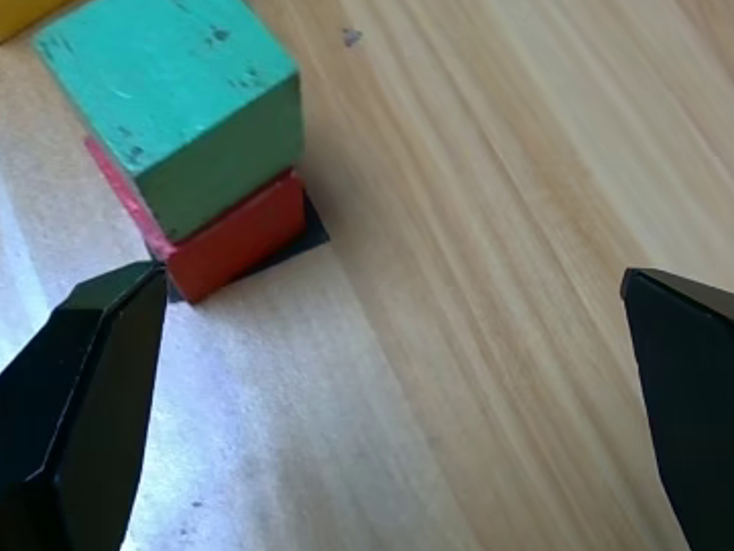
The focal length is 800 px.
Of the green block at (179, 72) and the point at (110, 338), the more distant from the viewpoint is the green block at (179, 72).
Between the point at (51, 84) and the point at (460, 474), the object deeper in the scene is the point at (51, 84).
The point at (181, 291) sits 210 millimetres from the camera.
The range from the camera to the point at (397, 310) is 224 millimetres.
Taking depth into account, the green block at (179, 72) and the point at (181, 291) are 70 millimetres apart.
